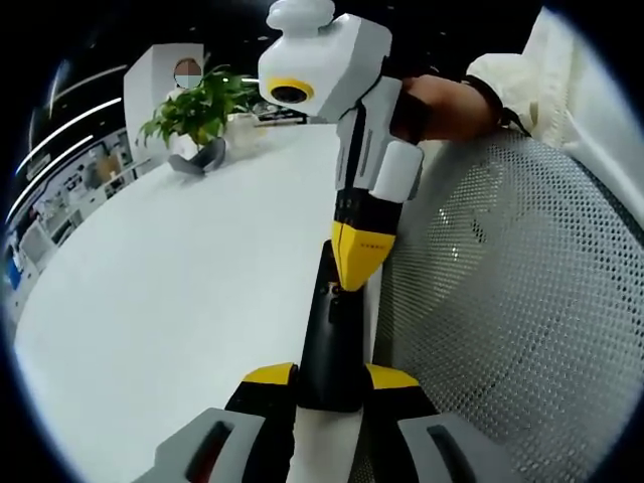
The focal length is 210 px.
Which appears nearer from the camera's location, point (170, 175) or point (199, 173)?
point (199, 173)

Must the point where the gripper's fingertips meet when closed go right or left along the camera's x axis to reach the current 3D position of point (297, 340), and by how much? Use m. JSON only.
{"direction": "left", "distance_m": 0.023}

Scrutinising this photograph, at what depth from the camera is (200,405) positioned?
0.098 metres

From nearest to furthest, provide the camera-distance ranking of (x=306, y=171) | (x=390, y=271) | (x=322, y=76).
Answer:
1. (x=322, y=76)
2. (x=390, y=271)
3. (x=306, y=171)

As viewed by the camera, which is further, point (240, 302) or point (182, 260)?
point (182, 260)

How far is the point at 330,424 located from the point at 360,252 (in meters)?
0.105

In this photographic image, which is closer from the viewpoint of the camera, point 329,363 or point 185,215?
point 329,363

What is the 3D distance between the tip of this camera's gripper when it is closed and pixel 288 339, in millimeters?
37

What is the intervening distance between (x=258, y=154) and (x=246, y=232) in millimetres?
437

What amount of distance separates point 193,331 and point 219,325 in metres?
0.026

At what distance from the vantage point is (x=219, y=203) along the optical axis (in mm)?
312

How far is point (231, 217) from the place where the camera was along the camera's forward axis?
0.904ft

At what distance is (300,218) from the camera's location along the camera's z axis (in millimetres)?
267

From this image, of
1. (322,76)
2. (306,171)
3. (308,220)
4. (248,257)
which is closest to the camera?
(322,76)

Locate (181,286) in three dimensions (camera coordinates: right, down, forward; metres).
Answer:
(-0.156, 0.029, 0.178)

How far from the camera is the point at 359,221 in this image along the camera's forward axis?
111 millimetres

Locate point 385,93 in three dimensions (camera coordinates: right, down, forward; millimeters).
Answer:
(25, -80, 78)

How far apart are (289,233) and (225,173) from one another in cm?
33.5

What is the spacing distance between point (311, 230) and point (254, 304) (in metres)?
0.113

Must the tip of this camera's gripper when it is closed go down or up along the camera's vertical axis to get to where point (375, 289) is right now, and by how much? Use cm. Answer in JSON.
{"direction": "up", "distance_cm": 2.5}

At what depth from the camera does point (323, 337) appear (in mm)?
119

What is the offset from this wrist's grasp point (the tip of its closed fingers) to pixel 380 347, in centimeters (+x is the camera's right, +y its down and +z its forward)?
(3.6, 1.3, 1.4)

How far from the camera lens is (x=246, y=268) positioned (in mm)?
199

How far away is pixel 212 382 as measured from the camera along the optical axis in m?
0.112

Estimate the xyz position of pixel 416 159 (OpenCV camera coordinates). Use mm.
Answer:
(39, -46, 86)

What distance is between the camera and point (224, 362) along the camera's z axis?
12.6 centimetres

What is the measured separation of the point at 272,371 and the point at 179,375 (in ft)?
0.307
